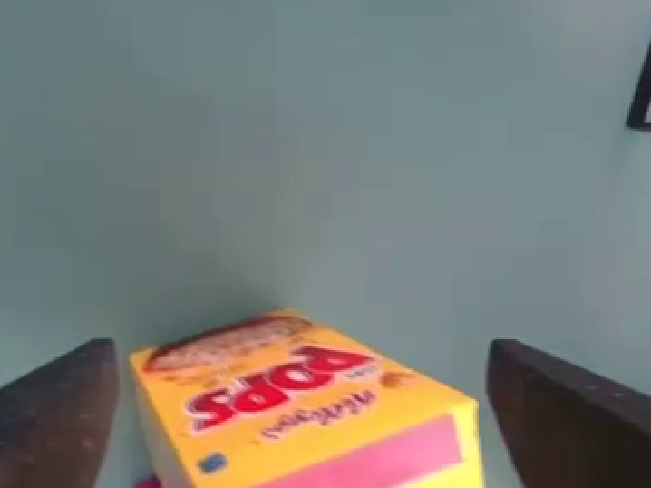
What's the depth to the spot at pixel 543,298?
a) 57.6 centimeters b) 32.0 centimeters
Answer: b
What's the depth to the spot at pixel 432,84?
a) 39.6 centimeters b) 19.3 centimeters c) 27.7 centimeters d) 56.7 centimeters
Answer: c
What's the depth to the spot at pixel 316,51?
a) 24.9 centimeters b) 17.7 centimeters
Answer: a
What's the depth to the spot at pixel 69,22?
a) 34.3 centimeters b) 20.5 centimeters c) 12.2 centimeters
Answer: b
What's the depth to the spot at pixel 615,158?
a) 19.5 centimeters b) 56.7 centimeters c) 33.3 centimeters d) 11.5 centimeters
Answer: c
What's the depth to the spot at pixel 492,84?
a) 29.1 centimeters b) 43.5 centimeters
Answer: a
